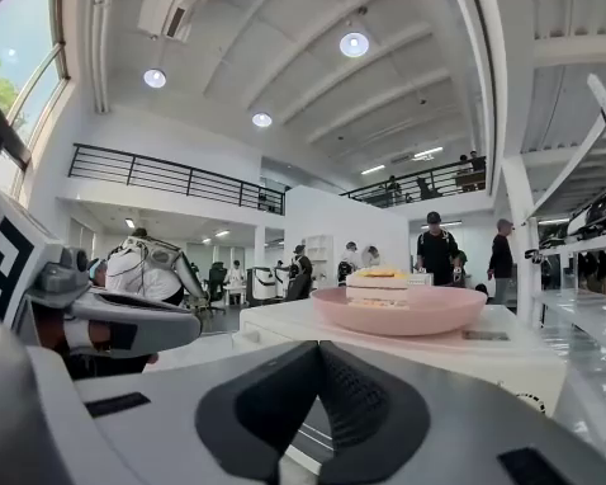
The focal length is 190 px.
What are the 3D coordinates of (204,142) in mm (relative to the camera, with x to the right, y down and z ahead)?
(-2849, -2832, 4891)

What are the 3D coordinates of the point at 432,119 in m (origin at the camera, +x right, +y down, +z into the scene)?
(4.045, -3.973, 4.681)

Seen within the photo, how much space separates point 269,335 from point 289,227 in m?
5.503

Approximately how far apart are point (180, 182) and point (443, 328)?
5.704 meters

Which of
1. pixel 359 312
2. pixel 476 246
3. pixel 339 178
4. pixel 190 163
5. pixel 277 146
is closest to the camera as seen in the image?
pixel 359 312

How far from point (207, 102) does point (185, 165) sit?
2198 mm

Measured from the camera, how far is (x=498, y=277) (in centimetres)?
196.0

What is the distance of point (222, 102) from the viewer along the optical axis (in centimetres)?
502.6

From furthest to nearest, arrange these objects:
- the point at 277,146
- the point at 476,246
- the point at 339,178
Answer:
the point at 339,178, the point at 277,146, the point at 476,246

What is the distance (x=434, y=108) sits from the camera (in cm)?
429.4

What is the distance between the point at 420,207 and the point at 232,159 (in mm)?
5481

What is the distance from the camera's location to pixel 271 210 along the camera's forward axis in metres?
6.181

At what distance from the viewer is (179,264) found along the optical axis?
1.415 meters

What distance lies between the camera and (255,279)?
4812mm

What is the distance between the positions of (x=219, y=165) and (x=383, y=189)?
487.8 cm

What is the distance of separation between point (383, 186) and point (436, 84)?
10.980 ft

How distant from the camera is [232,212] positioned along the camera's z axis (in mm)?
5219

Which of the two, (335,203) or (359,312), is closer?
(359,312)

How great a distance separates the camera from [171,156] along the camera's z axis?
4.338 m

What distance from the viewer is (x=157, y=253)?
1.291m

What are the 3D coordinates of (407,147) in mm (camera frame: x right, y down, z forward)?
(3868, -3611, 6148)

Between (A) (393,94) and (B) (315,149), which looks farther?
(B) (315,149)

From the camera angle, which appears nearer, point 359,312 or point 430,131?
point 359,312
